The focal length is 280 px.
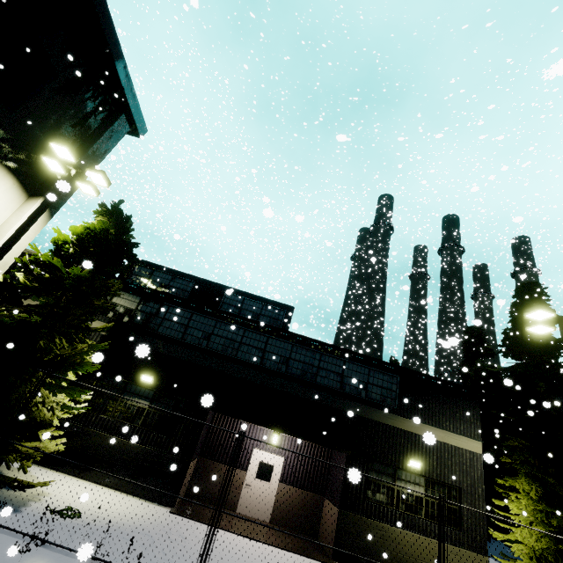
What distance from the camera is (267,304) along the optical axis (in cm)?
1767

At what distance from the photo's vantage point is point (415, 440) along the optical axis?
1237cm

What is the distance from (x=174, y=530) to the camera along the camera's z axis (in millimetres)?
8648

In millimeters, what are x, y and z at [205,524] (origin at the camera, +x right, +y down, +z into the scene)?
(-2657, 8492, 9828)

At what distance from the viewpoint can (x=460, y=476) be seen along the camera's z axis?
11953mm

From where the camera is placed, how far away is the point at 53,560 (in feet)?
18.3

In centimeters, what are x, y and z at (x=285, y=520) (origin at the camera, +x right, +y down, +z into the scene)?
(17, 1029, 1213)

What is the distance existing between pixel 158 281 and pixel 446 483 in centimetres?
1779

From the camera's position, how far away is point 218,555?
7930 millimetres

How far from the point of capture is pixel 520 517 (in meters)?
13.6

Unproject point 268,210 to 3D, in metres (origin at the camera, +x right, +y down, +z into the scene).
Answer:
(-0.19, -1.04, 4.14)

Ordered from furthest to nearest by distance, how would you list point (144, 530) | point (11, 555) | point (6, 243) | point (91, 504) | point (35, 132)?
point (35, 132) > point (6, 243) > point (91, 504) > point (144, 530) > point (11, 555)

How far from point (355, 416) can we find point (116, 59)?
1889cm

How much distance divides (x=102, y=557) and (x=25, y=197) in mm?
12428

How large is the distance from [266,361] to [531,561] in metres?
13.9

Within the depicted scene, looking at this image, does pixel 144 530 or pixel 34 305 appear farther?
pixel 34 305

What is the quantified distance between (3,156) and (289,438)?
53.3 ft

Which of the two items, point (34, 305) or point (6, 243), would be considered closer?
point (34, 305)

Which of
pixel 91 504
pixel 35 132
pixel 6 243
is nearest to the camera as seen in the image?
pixel 91 504

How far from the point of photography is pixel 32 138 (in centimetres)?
1082

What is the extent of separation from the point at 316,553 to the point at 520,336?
69.2 feet

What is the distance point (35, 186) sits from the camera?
454 inches

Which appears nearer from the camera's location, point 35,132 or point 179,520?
point 179,520
